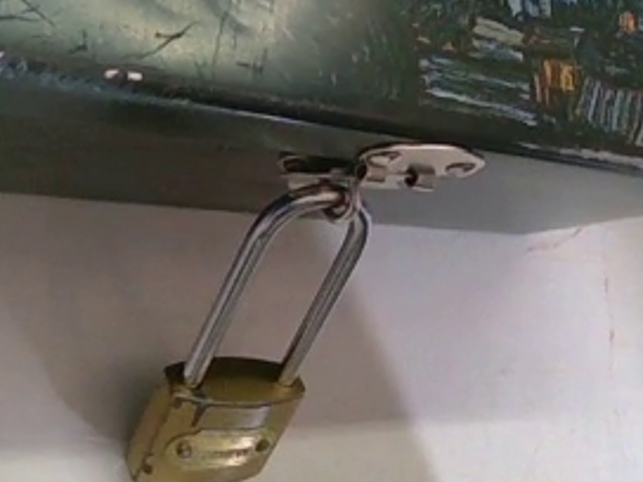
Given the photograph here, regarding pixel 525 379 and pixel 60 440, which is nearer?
pixel 60 440

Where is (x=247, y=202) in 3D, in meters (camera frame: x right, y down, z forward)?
(-0.016, -0.008, 0.197)

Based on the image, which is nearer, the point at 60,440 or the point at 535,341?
the point at 60,440

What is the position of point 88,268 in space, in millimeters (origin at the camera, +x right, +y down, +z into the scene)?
(-48, 5, 192)

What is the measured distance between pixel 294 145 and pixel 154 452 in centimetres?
7.8

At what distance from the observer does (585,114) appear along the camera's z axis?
158 mm

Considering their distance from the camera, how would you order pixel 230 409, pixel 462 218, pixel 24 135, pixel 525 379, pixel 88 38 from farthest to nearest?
1. pixel 525 379
2. pixel 462 218
3. pixel 230 409
4. pixel 24 135
5. pixel 88 38

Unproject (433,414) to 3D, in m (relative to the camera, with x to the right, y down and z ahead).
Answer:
(0.029, 0.045, 0.244)

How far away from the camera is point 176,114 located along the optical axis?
0.115 meters

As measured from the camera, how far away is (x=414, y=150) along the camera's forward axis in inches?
5.43

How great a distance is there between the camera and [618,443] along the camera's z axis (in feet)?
0.946

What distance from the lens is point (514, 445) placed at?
0.857ft

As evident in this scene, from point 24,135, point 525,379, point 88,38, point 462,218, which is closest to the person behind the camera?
point 88,38

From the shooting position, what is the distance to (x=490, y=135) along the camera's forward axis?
14.3 centimetres

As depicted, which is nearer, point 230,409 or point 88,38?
point 88,38

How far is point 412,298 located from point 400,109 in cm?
11.7

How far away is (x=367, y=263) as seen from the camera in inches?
9.30

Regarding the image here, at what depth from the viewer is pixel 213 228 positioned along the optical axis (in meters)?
0.210

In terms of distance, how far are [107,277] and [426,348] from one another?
0.091 metres

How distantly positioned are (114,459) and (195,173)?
6.5 centimetres

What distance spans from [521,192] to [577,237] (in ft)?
0.349

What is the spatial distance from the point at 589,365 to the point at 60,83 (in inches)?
8.63

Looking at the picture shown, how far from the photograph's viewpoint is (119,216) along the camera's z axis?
0.196m
